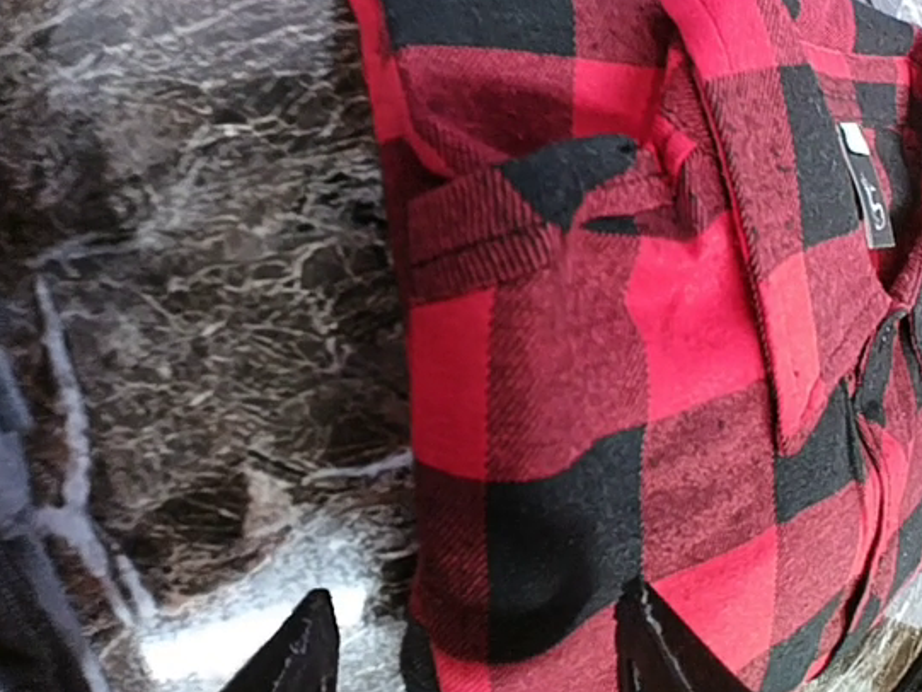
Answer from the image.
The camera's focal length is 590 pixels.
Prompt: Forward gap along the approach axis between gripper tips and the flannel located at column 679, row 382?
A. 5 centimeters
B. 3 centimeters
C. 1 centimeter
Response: B

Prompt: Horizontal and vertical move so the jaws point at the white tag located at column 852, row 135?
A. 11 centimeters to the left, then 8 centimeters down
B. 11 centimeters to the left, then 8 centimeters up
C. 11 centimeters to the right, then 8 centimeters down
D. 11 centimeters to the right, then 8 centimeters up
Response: D

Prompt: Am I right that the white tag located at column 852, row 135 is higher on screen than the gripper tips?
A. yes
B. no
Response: A

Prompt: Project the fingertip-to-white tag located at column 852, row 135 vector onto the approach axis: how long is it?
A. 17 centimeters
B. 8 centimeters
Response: B

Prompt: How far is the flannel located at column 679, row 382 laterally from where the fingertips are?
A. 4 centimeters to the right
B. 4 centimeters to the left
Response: A

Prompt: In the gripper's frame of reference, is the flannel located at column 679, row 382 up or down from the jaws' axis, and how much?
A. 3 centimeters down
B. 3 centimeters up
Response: B

